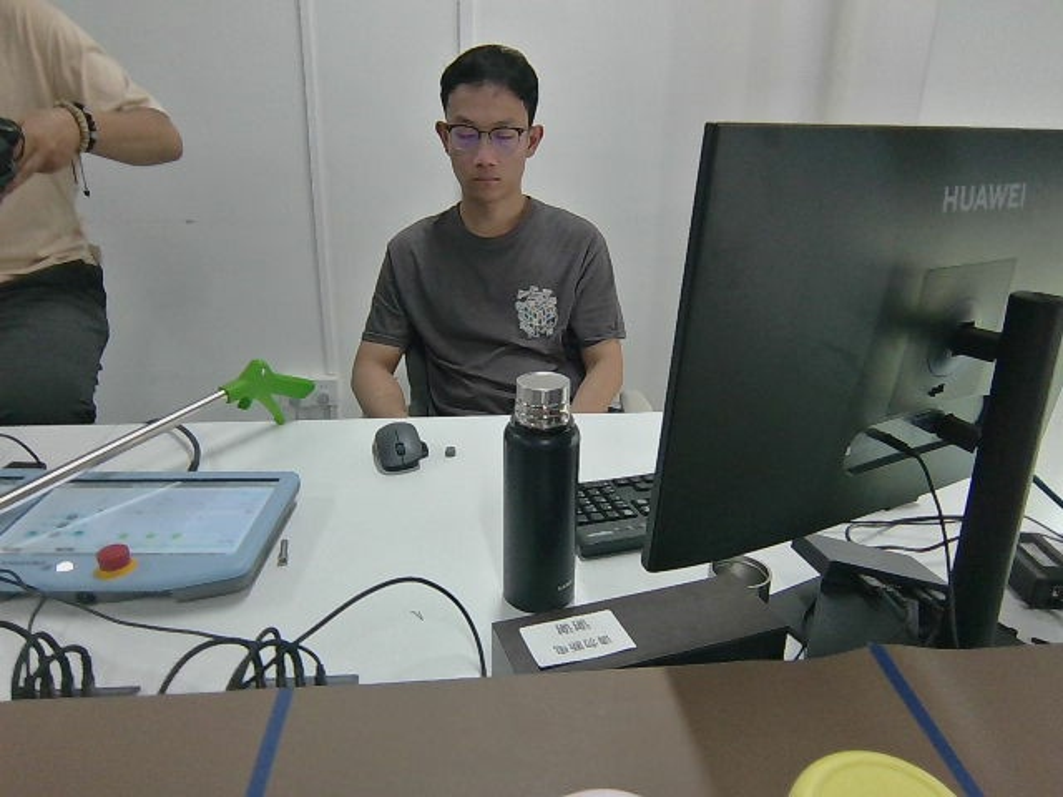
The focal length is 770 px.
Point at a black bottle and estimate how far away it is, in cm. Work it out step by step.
Location: (540, 460)
Edge pixels: (504, 492), (575, 492)
Size in pixels = 575 - 504 = 71 px
Real size: about 6.5 cm
Distance from the camera = focal length * real size / size in pixels = 770 * 6.5 / 71 = 70.5 cm
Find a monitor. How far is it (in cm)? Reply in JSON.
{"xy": [857, 256], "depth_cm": 52.5}
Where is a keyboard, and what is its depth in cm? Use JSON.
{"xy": [615, 505], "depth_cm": 89.3}
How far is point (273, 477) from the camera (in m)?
0.911
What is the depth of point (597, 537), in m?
0.826
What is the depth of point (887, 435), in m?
0.625
